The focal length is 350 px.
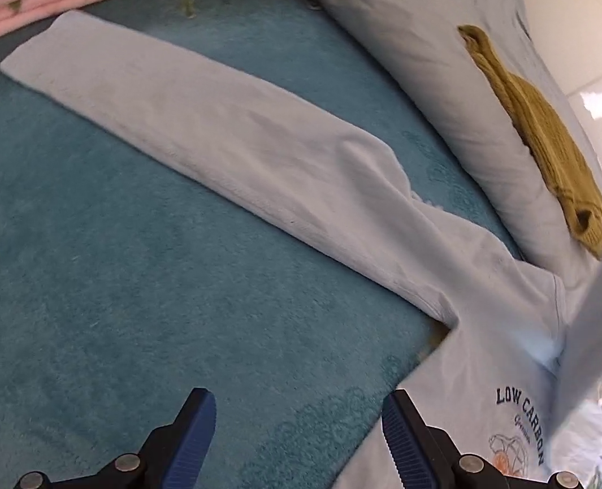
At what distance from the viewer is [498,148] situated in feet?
1.00

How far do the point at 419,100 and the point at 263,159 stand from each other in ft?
0.66

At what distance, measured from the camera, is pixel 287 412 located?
16.5cm

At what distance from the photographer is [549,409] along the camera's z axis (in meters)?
0.28

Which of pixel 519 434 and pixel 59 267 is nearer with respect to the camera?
pixel 59 267

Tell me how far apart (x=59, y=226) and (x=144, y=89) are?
10.1 centimetres

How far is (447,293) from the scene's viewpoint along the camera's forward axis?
0.792 ft

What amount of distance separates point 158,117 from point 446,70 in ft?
0.89

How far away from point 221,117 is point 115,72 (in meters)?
0.08

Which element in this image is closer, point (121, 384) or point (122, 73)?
point (121, 384)

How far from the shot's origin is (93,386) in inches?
5.00

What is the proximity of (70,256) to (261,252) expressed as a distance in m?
0.10

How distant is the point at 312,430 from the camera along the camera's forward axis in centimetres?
16.7

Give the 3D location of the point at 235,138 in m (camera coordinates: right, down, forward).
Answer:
(-0.039, -0.065, 0.202)

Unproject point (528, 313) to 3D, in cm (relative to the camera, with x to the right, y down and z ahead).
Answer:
(20.8, 5.4, 26.3)

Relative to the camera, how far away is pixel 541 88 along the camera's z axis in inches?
27.14

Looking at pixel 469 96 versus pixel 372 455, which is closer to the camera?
pixel 372 455

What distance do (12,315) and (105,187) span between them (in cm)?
8.2

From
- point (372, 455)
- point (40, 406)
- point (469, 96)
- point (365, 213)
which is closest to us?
point (40, 406)

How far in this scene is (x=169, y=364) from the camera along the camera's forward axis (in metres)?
0.15

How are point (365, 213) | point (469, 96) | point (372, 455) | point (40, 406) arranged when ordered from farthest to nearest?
point (469, 96) → point (365, 213) → point (372, 455) → point (40, 406)

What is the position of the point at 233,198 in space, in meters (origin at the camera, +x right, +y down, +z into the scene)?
(-0.037, -0.026, 0.189)

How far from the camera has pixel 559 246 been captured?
317 mm
